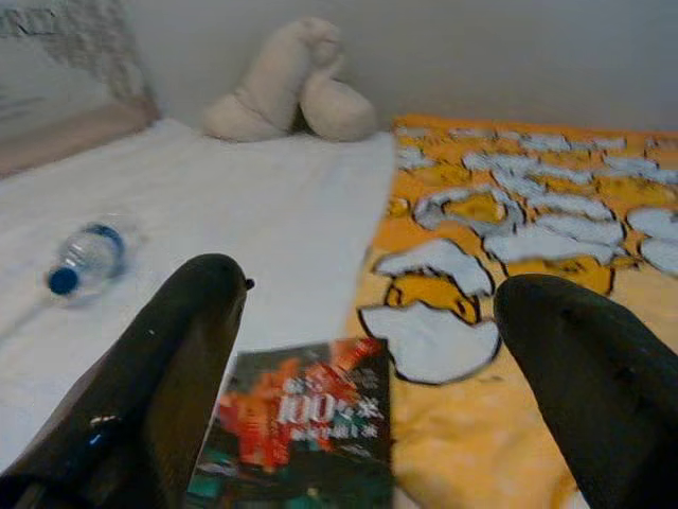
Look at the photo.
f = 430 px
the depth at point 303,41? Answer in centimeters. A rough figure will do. roughly 108 centimeters
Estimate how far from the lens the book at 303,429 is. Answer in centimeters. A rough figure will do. roughly 32 centimeters
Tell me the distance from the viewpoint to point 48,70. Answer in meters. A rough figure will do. roughly 1.01 meters
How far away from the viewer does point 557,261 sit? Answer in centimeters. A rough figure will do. roughly 54 centimeters
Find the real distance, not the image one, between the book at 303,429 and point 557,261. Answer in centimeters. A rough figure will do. roughly 40 centimeters
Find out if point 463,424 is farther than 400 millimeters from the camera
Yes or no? no
